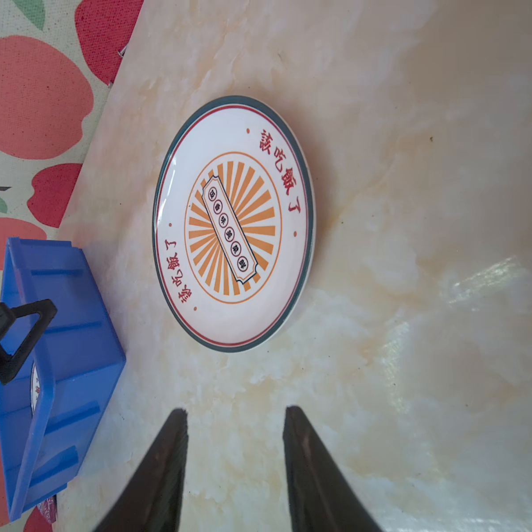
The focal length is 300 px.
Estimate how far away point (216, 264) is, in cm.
25.1
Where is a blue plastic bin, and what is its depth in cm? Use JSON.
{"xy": [77, 359], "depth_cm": 34.9}
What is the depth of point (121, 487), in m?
0.406
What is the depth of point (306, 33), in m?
0.191
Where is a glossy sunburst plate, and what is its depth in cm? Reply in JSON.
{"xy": [234, 209], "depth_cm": 23.4}
